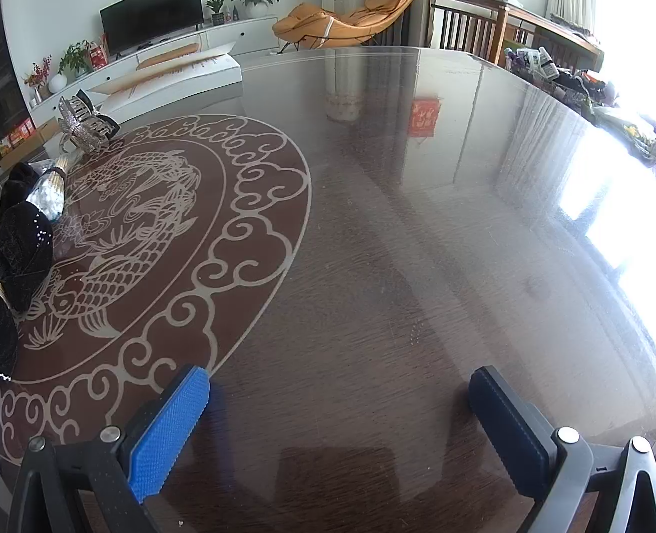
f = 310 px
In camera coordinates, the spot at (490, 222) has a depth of 17 centimetres.
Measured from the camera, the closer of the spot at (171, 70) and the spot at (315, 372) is the spot at (315, 372).
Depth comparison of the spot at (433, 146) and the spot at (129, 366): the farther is the spot at (433, 146).
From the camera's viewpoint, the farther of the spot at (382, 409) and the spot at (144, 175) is the spot at (144, 175).
